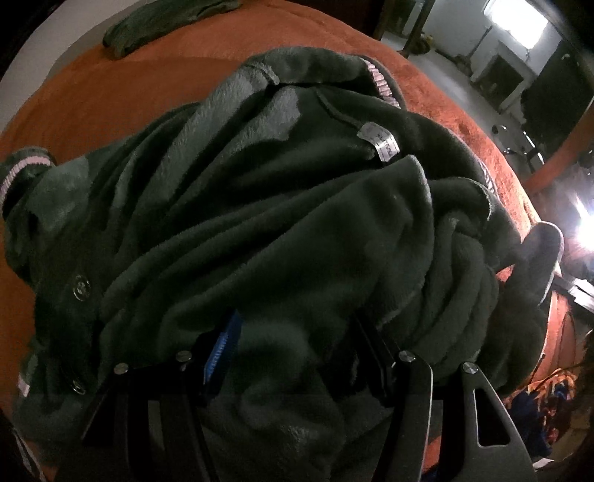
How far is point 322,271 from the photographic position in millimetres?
132

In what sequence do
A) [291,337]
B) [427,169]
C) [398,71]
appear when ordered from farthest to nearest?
[398,71] > [427,169] > [291,337]

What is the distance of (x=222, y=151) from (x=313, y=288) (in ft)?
0.381

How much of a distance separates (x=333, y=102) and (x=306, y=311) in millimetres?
187

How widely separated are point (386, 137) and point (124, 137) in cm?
26.1

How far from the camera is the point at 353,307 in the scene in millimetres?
121

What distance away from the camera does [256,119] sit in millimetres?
155

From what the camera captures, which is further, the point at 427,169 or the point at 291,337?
the point at 427,169

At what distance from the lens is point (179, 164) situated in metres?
0.136

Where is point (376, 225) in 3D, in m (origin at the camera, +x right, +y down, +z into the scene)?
(0.049, -0.014, 0.132)

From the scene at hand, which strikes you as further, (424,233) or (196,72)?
(196,72)

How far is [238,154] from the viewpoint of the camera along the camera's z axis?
0.492ft

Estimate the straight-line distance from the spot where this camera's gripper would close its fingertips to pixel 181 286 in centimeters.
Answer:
7.6

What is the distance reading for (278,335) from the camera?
0.397 ft

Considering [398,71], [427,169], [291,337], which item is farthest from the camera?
[398,71]

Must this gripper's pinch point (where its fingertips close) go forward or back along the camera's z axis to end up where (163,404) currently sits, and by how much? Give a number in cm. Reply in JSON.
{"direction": "back", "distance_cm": 8.0}

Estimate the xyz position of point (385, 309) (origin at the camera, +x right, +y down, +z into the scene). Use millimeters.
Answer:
(50, 35, 118)

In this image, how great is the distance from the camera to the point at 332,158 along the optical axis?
0.167 metres

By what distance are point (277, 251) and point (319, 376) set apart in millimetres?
78

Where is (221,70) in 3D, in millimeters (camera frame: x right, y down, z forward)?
(-92, -216, 201)

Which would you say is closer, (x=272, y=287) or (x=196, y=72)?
(x=272, y=287)

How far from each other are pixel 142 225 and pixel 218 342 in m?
0.105

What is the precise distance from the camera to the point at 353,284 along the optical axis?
125 mm

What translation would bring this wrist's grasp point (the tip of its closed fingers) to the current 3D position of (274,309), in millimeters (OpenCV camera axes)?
(-13, 1, -2)

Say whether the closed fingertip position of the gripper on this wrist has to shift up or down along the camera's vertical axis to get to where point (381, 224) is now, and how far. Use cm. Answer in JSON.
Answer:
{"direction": "up", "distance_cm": 4.9}

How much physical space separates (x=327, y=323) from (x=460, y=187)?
150mm

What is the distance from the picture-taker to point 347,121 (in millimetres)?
176
